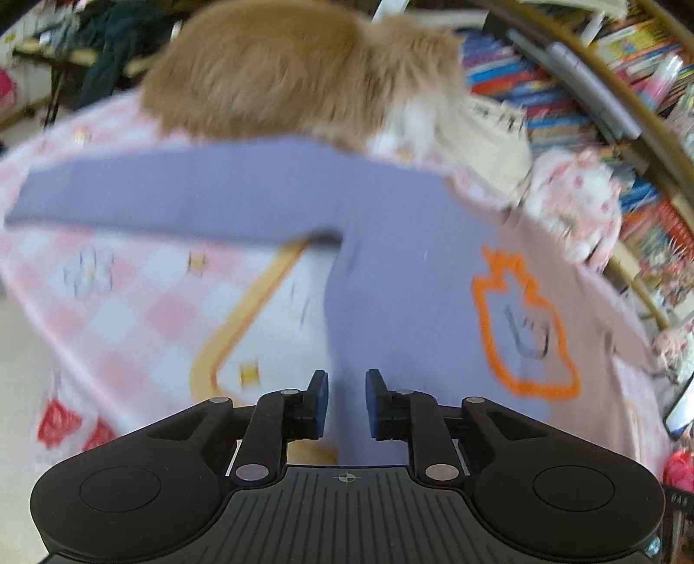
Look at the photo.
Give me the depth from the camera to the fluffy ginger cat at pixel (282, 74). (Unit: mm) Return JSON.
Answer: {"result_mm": 266}
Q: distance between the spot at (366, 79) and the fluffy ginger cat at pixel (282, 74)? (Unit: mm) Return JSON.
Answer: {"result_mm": 108}
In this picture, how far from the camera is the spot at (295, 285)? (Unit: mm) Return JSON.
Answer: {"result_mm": 219}
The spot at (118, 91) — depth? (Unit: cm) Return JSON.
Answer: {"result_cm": 32.9}
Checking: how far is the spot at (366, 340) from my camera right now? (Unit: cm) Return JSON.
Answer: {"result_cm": 20.4}
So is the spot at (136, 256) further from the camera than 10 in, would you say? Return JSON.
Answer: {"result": false}
